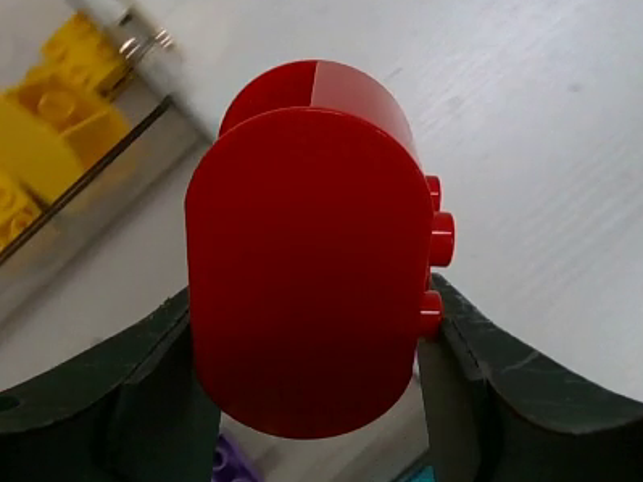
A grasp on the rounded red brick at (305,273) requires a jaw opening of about 4.3 cm.
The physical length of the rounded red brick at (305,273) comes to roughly 6.8 cm.
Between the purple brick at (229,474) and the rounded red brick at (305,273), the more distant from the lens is the purple brick.
